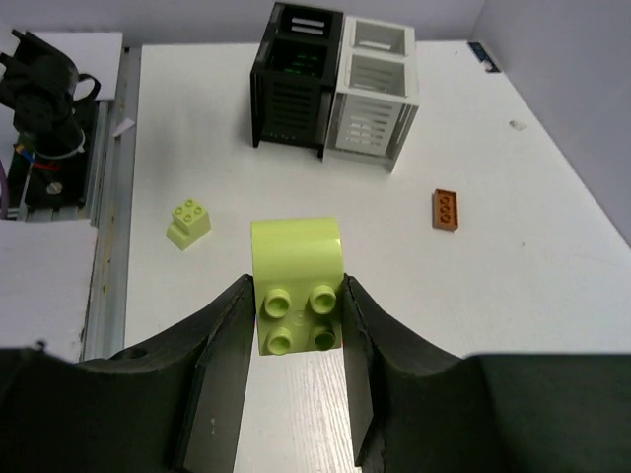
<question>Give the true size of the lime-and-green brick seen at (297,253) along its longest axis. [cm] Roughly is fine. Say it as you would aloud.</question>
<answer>Five centimetres.</answer>
